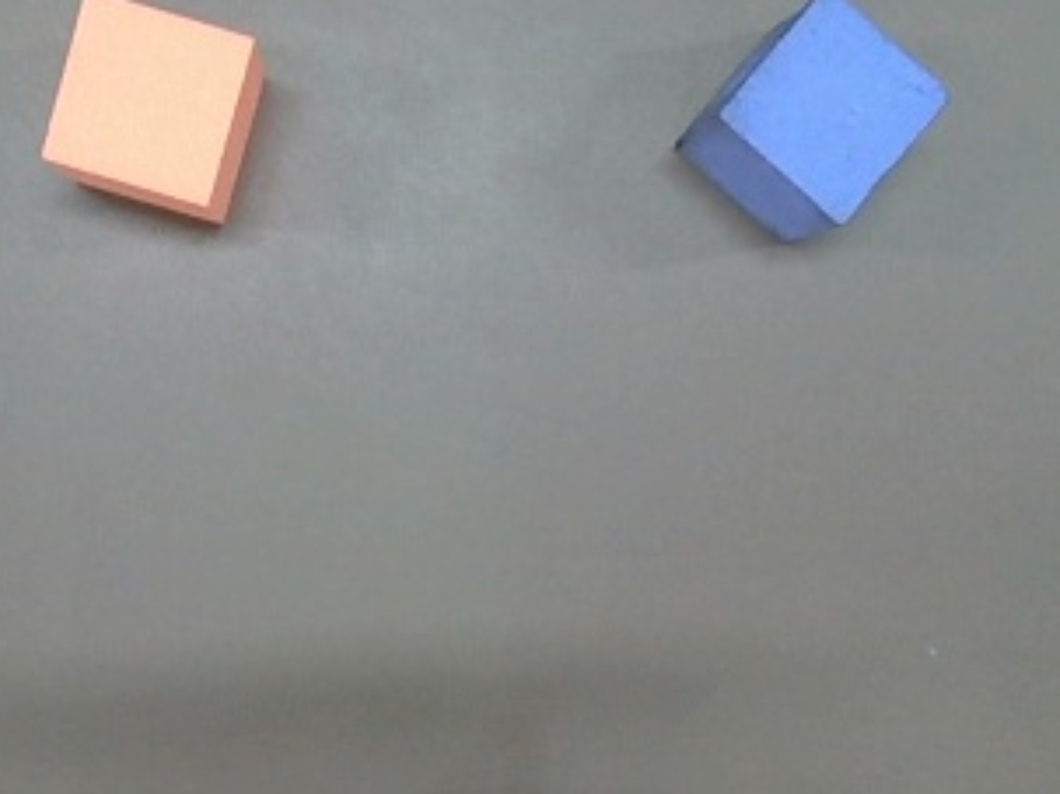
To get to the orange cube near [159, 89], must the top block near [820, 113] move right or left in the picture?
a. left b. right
a.
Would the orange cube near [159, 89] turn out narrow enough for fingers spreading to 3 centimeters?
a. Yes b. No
b.
